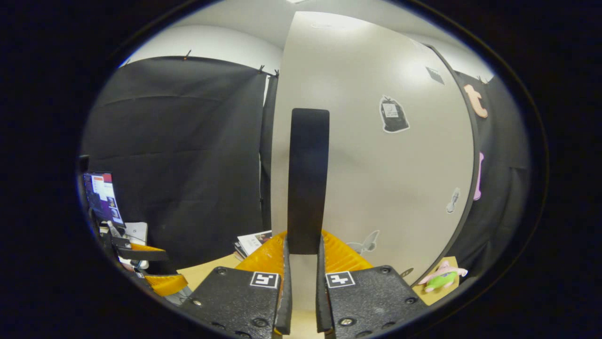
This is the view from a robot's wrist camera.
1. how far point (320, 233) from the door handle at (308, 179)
That's roughly 0.053 m.
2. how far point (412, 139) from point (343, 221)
That's roughly 0.126 m.
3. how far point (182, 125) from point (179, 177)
That's roughly 0.301 m.
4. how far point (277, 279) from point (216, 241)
That's roughly 0.957 m.
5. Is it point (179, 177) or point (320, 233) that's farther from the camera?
The more distant is point (179, 177).
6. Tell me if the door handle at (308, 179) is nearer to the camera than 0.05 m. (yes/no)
no
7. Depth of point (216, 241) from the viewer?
0.742 m or so.
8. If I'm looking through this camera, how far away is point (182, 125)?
I'd say 0.531 m.
